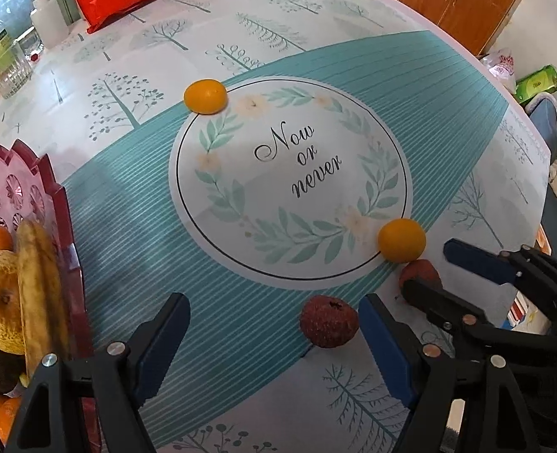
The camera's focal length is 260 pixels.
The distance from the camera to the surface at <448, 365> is 61 millimetres.
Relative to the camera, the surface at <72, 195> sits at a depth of 168 millimetres.
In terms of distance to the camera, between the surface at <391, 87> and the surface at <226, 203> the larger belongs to the surface at <391, 87>.
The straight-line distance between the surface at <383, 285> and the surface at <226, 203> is 127 millimetres.
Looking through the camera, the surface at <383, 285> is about 171 millimetres away.
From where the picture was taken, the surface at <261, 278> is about 165 millimetres away.
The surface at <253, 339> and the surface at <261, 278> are 40 millimetres apart.
